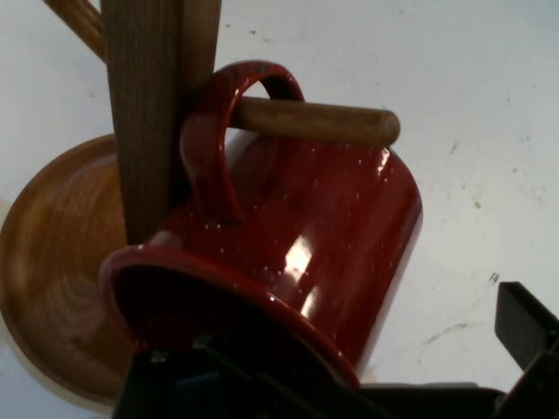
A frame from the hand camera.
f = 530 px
The surface at [46, 102] sits 12.7 inches from the camera.
The camera is separated from the red mug at [332, 254] by 6.3 inches.
Comparing how far the surface at [415, 139] and the surface at [294, 239] are from the camera, the nearer is the surface at [294, 239].
